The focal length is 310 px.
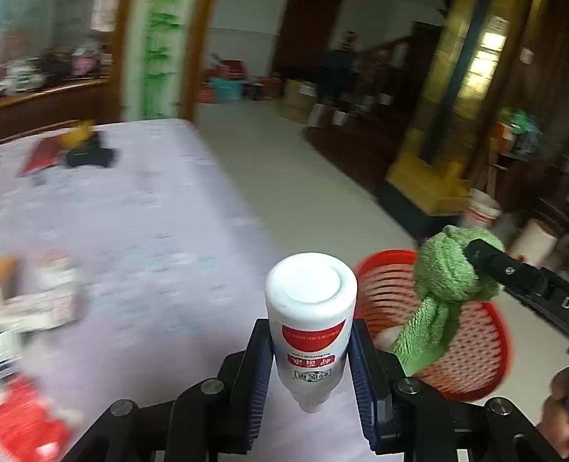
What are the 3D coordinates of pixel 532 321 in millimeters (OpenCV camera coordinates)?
(1622, 582, 1461)

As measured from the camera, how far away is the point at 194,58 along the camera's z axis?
816 mm

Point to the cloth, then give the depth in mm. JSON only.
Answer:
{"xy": [447, 280], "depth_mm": 181}

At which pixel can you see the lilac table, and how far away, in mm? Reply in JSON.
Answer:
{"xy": [153, 226], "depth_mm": 367}

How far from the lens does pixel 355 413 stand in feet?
0.69

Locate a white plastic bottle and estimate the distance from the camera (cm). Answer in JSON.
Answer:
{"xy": [311, 310], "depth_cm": 8.9}

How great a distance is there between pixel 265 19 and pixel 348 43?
6.176 ft

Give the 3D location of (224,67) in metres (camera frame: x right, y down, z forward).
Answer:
(-0.864, -2.260, 3.757)

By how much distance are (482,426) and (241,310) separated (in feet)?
0.81

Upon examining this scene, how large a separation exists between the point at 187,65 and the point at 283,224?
112.1cm

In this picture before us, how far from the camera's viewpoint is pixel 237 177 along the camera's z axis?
7.125 ft

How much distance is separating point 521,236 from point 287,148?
2.22 meters

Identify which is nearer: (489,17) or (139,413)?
(139,413)

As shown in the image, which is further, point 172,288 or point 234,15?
point 234,15

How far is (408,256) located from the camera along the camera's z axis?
0.36 meters

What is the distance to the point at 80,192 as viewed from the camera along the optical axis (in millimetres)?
399

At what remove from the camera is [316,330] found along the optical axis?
0.09 metres

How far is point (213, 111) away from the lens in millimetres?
3420

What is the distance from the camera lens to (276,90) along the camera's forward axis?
13.594ft

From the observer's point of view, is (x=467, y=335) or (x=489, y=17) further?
(x=489, y=17)

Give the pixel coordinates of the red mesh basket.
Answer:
[477, 350]
